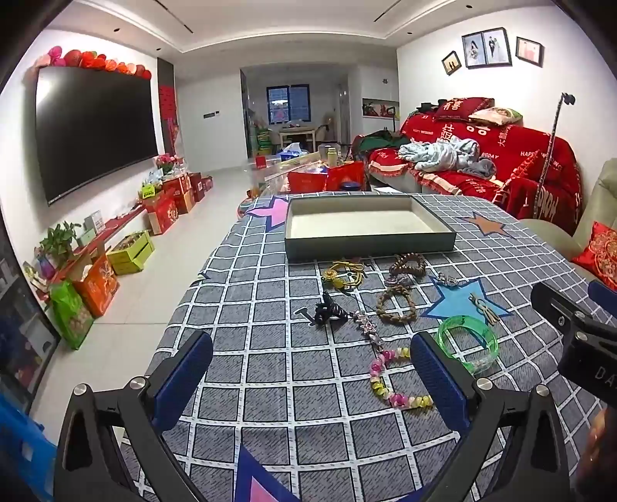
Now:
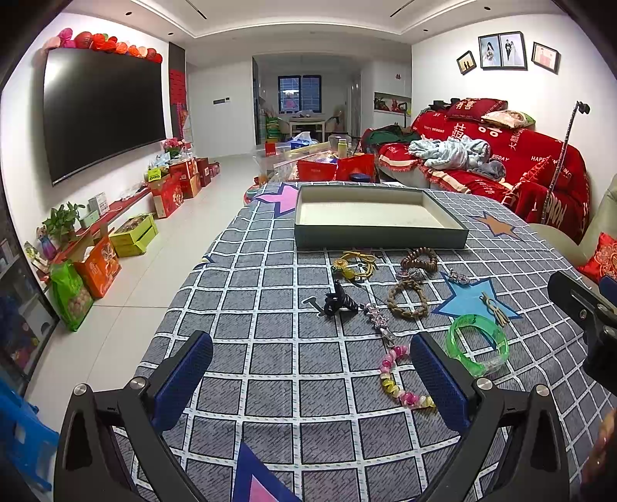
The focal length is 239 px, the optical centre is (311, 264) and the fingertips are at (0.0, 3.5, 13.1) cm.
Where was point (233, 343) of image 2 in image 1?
[230, 355]
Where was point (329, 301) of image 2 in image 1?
[320, 311]
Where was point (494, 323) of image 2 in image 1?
[484, 322]
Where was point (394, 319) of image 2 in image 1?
[383, 324]
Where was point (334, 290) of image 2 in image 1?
[324, 300]
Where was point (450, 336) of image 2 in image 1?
[438, 338]
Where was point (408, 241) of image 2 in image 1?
[396, 247]
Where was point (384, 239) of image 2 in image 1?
[373, 248]
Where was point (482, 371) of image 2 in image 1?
[472, 370]
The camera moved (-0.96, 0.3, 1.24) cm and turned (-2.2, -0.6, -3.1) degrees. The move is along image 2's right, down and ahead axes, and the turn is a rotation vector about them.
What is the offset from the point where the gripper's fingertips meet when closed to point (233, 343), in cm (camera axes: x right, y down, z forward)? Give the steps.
In image 1: (230, 355)
Lens distortion: small
With the camera's turn undone = (230, 355) rotated by (2.2, 0.6, 3.1) degrees = (229, 340)
Shift in x = 229 - 233 = -4 px, too small to triangulate
Depth by eye ≈ 21.1 cm
Right of the camera ≈ -7.4 cm
Down from the camera ≈ 7.5 cm
From the fingertips = (right, down, depth) - fingertips = (-7.4, 7.5, 21.1) - (0.0, 3.5, 13.1) = (-7.4, 4.0, 8.0) cm
Between the fingers? no
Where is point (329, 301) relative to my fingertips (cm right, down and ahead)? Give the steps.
In image 1: (320, 311)
Lens distortion: small
With the camera's turn undone = (320, 311) rotated by (2.2, 0.6, 3.1) degrees = (320, 302)
Shift in x = 320 - 329 = -9 px, too small to triangulate
Depth by eye ≈ 24.0 cm
Right of the camera = (x - centre x) × depth / focal length = (329 - 311) × 24.0 / 239 = 1.8 cm
Down from the camera = (y - centre y) × depth / focal length = (301 - 264) × 24.0 / 239 = 3.7 cm
From the fingertips = (right, down, depth) - fingertips = (1.8, 3.7, 24.0) - (0.0, 3.5, 13.1) = (1.8, 0.2, 10.9) cm
Between the fingers? no
